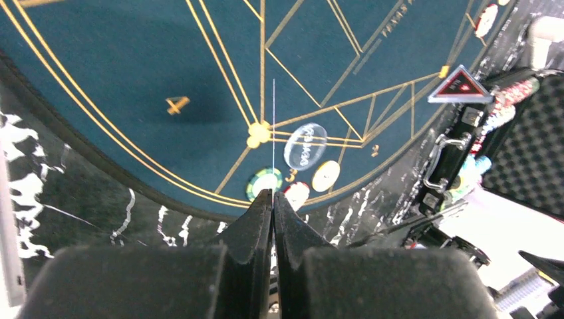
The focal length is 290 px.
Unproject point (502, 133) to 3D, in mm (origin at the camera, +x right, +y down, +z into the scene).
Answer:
(494, -62, 621)

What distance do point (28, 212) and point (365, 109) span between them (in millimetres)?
300

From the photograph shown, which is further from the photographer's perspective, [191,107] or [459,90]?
[459,90]

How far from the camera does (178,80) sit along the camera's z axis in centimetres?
17.9

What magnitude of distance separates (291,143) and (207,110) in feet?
0.316

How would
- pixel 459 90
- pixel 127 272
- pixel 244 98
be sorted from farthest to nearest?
pixel 459 90 > pixel 244 98 > pixel 127 272

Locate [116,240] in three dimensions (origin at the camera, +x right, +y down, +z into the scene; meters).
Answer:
(-0.123, 0.060, 0.218)

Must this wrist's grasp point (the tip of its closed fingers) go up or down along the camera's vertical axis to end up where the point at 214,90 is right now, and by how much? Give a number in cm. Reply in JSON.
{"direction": "up", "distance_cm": 6.7}

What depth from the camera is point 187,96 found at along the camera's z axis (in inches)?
7.39

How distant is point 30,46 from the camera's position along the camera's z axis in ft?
0.431

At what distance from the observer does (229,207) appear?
0.267 m

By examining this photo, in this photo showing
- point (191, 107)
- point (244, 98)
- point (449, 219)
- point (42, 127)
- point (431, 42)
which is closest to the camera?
point (42, 127)

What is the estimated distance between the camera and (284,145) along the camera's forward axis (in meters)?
0.268

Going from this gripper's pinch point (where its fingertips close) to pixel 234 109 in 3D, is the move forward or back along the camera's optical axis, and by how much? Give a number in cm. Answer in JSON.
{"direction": "forward", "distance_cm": 6.6}

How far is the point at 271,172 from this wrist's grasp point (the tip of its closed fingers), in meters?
0.126

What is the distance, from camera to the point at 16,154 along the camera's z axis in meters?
0.153

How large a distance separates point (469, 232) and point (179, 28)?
1.109 metres

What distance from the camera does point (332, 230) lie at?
444mm

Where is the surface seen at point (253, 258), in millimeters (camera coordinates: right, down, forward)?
(-5, 22, 65)

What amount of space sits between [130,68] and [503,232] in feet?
3.607

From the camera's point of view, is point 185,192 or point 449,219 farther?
point 449,219

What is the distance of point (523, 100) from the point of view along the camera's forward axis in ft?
1.876

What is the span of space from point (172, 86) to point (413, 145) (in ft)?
1.305

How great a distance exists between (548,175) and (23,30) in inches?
34.16

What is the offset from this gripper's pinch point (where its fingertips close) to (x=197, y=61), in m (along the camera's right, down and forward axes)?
(-0.048, -0.081, 0.030)

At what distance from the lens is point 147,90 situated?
0.171m

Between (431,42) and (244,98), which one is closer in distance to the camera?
(244,98)
